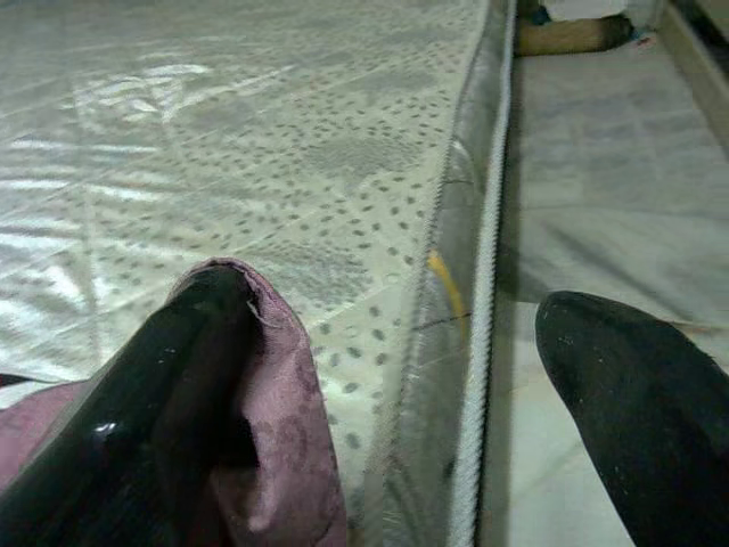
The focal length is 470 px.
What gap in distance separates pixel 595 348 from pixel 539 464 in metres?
0.62

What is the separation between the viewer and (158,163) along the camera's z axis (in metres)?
0.46

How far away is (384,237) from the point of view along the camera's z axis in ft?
1.07

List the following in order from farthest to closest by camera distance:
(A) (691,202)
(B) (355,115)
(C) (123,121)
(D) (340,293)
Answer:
(A) (691,202)
(C) (123,121)
(B) (355,115)
(D) (340,293)

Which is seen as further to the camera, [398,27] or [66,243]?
[398,27]

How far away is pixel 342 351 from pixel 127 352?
0.20 metres

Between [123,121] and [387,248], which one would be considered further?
[123,121]

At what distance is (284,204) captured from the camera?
376 millimetres

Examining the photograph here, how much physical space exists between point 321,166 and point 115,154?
0.25 metres

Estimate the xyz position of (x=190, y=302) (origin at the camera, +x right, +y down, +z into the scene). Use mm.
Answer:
(-29, 5, 77)

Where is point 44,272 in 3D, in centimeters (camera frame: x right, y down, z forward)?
(-25.3, 0.1, 36.1)

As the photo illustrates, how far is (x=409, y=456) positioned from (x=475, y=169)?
0.884 ft

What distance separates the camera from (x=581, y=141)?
44.57 inches

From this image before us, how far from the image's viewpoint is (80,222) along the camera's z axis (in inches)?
15.95

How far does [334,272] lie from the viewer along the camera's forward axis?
0.31 meters

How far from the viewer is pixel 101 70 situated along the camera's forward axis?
0.71 metres

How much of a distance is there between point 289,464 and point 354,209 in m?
0.29

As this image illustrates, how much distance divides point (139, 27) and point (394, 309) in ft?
2.97

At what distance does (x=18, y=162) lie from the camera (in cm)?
51.8

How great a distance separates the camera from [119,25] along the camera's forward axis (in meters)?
0.93

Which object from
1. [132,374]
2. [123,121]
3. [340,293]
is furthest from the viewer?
[123,121]

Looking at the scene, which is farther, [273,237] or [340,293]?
[273,237]

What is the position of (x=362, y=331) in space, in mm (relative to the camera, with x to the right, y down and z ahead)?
(-3, 35, 270)
